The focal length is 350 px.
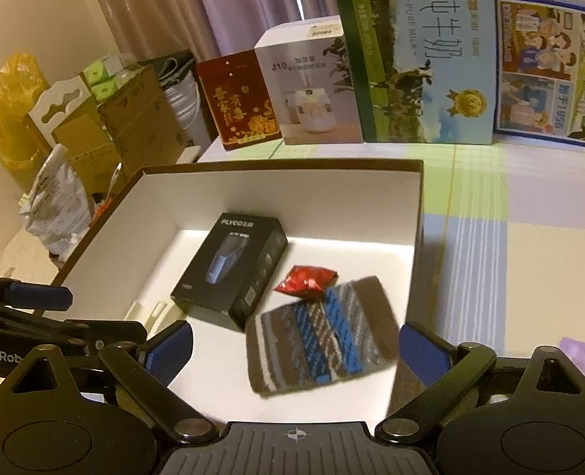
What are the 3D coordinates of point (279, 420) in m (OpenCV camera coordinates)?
(-0.012, 0.162, 0.282)

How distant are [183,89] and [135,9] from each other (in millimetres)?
607

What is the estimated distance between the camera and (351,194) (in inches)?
13.50

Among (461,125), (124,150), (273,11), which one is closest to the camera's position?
(461,125)

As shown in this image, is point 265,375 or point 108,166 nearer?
point 265,375

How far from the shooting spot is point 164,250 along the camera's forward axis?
0.47m

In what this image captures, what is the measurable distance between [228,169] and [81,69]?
5.467 ft

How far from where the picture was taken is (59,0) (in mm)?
1170

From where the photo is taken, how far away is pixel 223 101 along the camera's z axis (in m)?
0.55

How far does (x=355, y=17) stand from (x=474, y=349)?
16.83 inches

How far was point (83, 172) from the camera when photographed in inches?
41.91

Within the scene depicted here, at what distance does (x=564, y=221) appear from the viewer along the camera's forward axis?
333 mm

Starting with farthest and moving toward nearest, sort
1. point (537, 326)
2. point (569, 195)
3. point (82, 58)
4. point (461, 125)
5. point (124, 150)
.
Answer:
1. point (82, 58)
2. point (124, 150)
3. point (461, 125)
4. point (569, 195)
5. point (537, 326)

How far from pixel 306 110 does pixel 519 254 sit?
1.190 feet

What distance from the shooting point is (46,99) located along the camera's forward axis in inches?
42.15

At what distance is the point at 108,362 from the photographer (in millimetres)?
77

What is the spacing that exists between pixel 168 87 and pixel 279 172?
1194mm

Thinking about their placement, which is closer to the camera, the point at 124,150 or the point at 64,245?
the point at 64,245

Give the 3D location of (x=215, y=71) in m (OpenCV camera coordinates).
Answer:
(-0.122, -0.263, 0.507)

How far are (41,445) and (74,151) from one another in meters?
1.24

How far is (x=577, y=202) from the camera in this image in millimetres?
343

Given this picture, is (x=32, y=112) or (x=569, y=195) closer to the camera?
(x=569, y=195)

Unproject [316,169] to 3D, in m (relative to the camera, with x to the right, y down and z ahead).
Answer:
(0.023, -0.065, 0.335)
